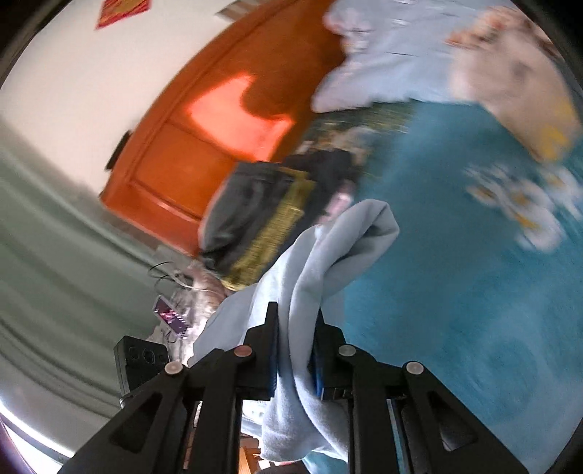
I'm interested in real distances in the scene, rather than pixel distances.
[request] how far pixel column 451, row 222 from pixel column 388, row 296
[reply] 14.4 centimetres
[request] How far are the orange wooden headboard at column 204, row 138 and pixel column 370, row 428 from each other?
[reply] 89.2 centimetres
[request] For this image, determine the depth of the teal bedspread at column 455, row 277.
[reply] 22.7 centimetres
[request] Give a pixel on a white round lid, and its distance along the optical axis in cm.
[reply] white round lid not found
